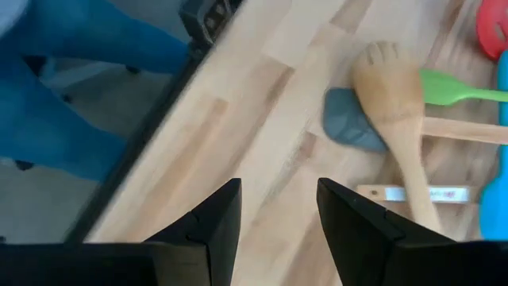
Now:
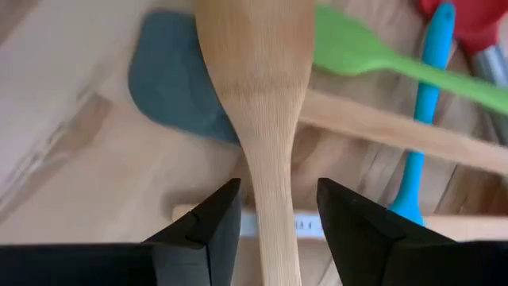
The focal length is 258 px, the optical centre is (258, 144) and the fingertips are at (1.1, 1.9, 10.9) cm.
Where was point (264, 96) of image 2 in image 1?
[399, 123]
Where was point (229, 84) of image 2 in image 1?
[380, 118]
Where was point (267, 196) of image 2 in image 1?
[409, 177]
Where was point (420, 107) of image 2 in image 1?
[503, 117]
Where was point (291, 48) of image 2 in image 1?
[410, 96]
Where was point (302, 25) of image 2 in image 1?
[415, 84]
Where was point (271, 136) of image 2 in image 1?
[407, 144]
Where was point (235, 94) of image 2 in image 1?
[383, 123]
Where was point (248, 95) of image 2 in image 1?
[391, 123]
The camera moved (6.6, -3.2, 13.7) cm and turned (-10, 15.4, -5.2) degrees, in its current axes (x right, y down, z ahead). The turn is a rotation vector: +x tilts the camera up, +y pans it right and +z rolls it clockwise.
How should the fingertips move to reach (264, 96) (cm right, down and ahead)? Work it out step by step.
Same point in image 1: (399, 123)
Lens distortion: small
With the camera's turn undone = (399, 123) rotated by (10, -15.4, 5.2) degrees = (324, 90)
Shift in x = 324 − 264 = 60 px
Pixels from centre = 324 − 258 = 66 px
Depth = (focal length × move right − pixels from centre × move ahead) / shift = (258 × 6.6 − 66 × 13.7) / 60 = (1702.8 − 904.2) / 60 = 798.6 / 60 = 13.3 cm
Right of the camera = (x − centre x) × depth / focal length = (264 − 258) × 13.3 / 258 = 0.3 cm
Down from the camera = (y − centre y) × depth / focal length = (96 − 144) × 13.3 / 258 = -2.5 cm
Offset = (right, down, depth) − fingertips = (0.3, -2.5, 13.3) − (1.1, 1.9, 10.9) = (-0.8, -4.4, 2.4) cm
Between the fingers? no
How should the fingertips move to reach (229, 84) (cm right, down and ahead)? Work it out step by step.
Same point in image 1: (380, 118)
Lens distortion: small
With the camera's turn undone = (380, 118) rotated by (10, -15.4, 5.2) degrees = (309, 83)
Shift in x = 309 − 229 = 80 px
Pixels from centre = 309 − 258 = 51 px
Depth = (focal length × move right − pixels from centre × move ahead) / shift = (258 × 6.6 − 51 × 13.7) / 80 = (1702.8 − 698.7) / 80 = 1004.1 / 80 = 12.6 cm
Right of the camera = (x − centre x) × depth / focal length = (229 − 258) × 12.6 / 258 = -1.4 cm
Down from the camera = (y − centre y) × depth / focal length = (84 − 144) × 12.6 / 258 = -2.9 cm
Offset = (right, down, depth) − fingertips = (-1.4, -2.9, 12.6) − (1.1, 1.9, 10.9) = (-2.5, -4.8, 1.7) cm
Between the fingers? no
